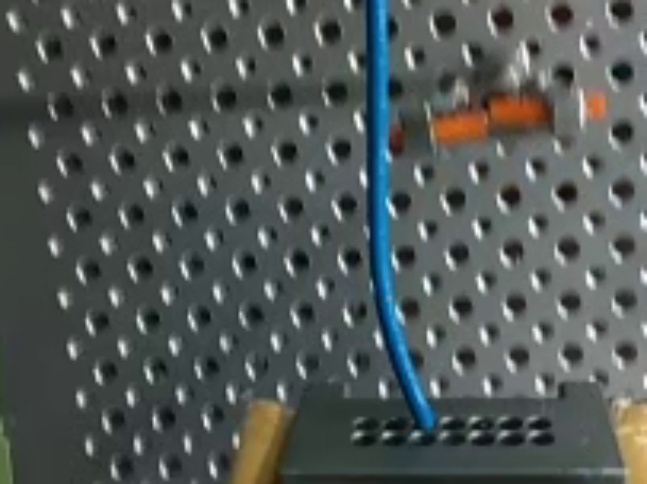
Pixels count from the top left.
From the camera, how far is the surface at <23, 313>, in centimeters?
Roughly 37.0 cm from the viewpoint.

What's the camera's distance to the surface at <170, 173>, in centimeters?
34.6 cm.

Where along the depth axis is the orange-marked post near <498, 122>, counting from the camera, in centimeters?
17.8 cm or so.

depth from camera for the surface at <100, 116>
Give it in centimeters.
Maybe 34.9 cm.

Could you estimate how far the surface at <135, 437> is from the camera, in centimeters?
It's about 38.0 cm away.

